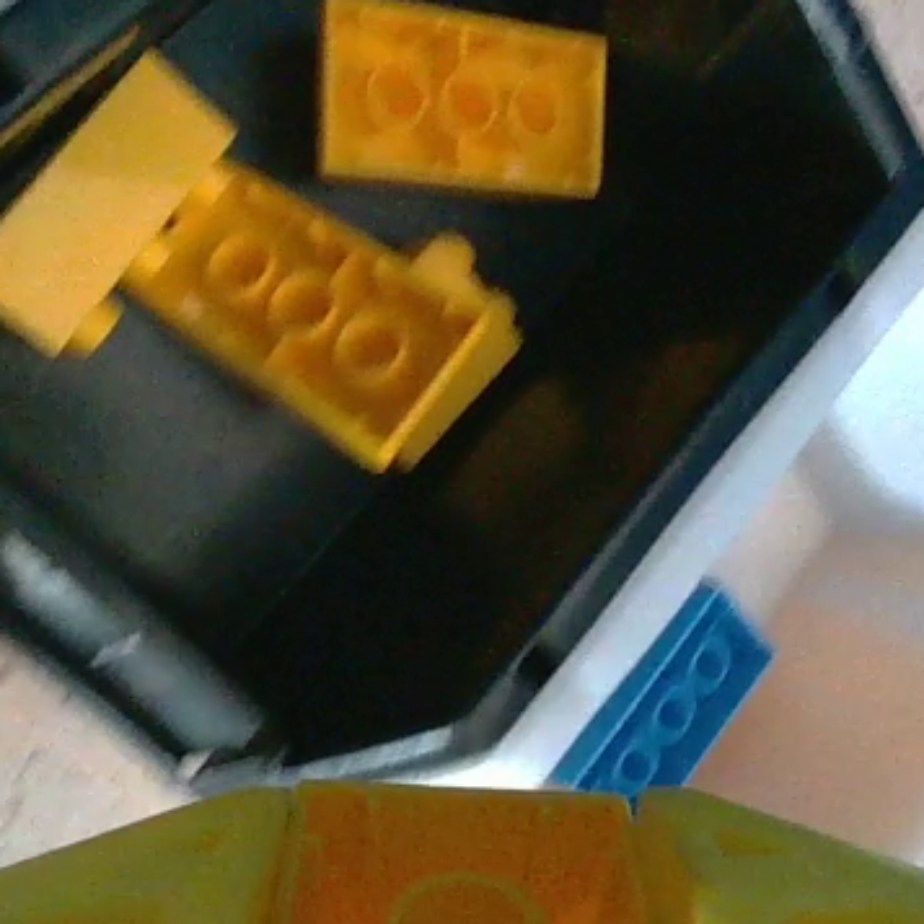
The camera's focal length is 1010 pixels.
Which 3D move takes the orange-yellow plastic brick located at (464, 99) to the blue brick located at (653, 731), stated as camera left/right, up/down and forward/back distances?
right 4.7 centimeters, down 13.8 centimeters, forward 4.5 centimeters
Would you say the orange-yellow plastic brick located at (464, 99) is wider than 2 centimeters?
yes
